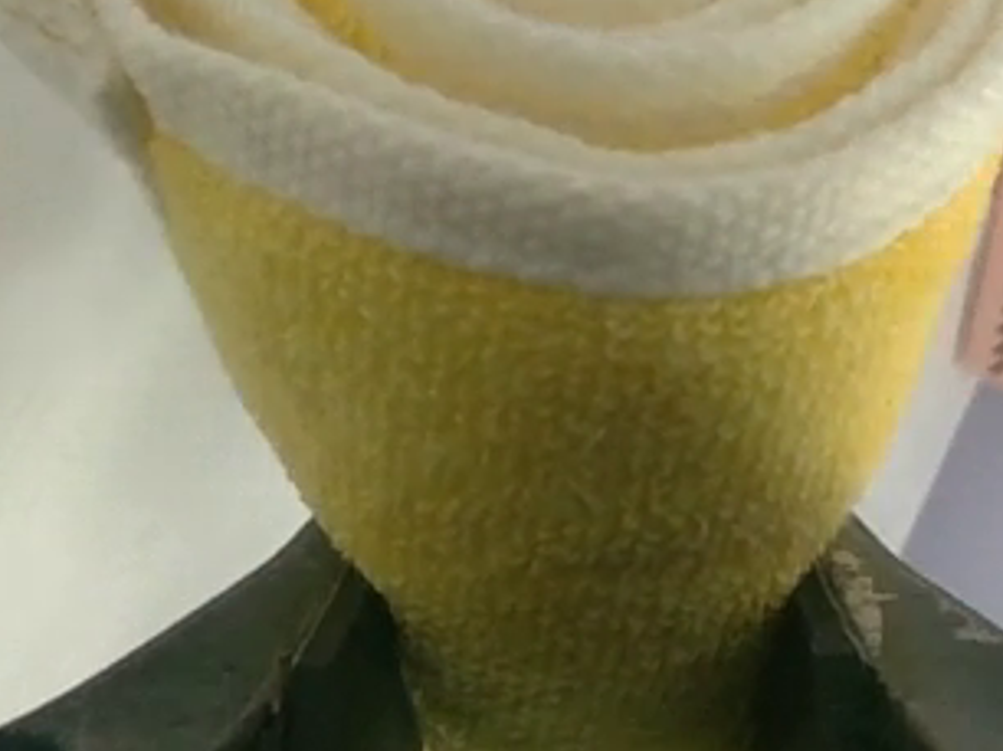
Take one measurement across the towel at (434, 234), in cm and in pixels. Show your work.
Real span: about 5.4 cm
Endpoints: (105, 129), (910, 388)
Span in the image = sqrt((910 - 105)^2 + (388 - 129)^2) = 846 px
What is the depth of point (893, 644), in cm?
9.0
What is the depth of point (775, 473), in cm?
9.2
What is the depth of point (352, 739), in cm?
9.2
